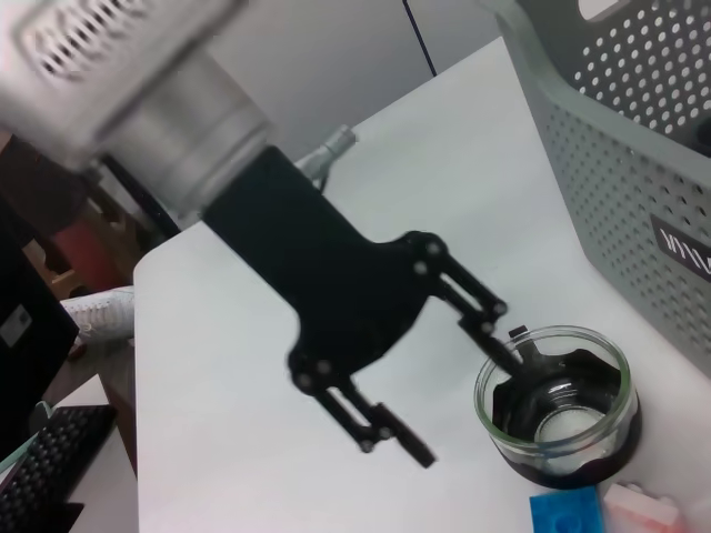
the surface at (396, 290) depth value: 27.9 cm
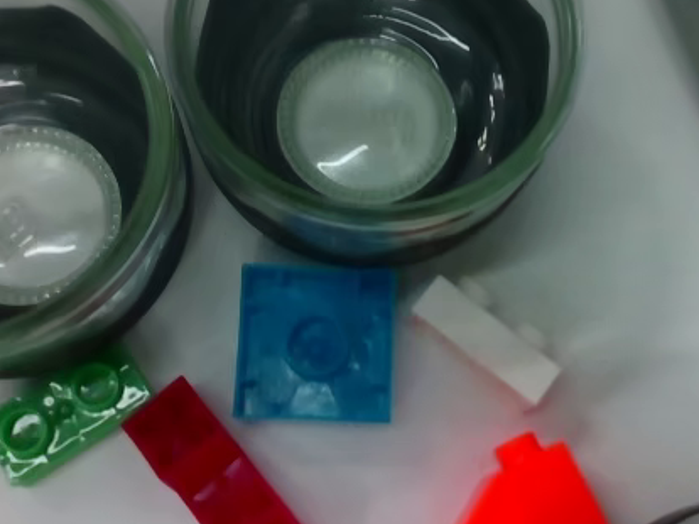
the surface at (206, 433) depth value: 20.6 cm
